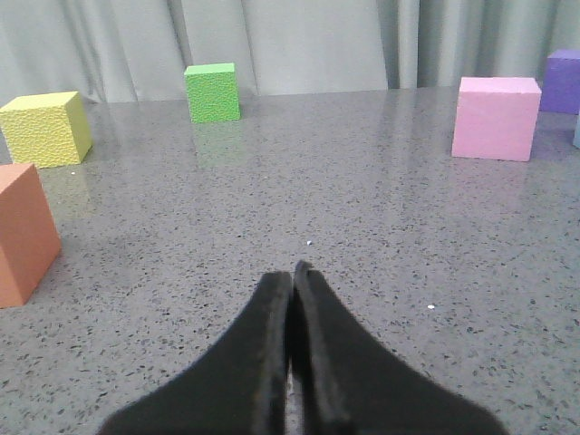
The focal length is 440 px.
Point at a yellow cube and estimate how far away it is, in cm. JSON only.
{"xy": [45, 127], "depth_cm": 42.4}
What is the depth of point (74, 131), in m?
0.441
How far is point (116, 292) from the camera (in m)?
0.251
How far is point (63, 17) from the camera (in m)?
0.642
